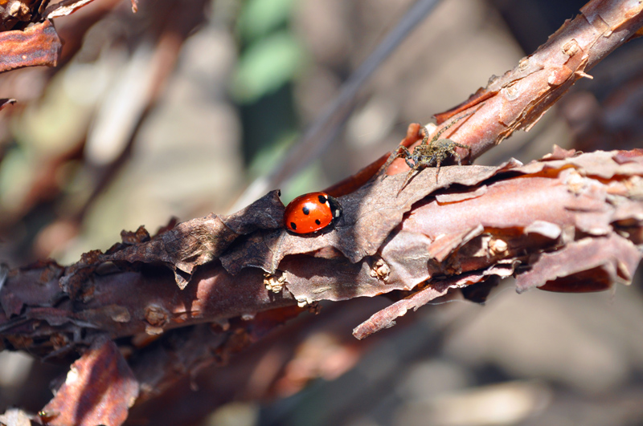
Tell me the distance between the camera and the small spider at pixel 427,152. It's roughly 7.2 cm from the lens.
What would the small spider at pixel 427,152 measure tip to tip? It measures roughly 1.4 cm.
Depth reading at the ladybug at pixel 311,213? Around 6.8 cm.
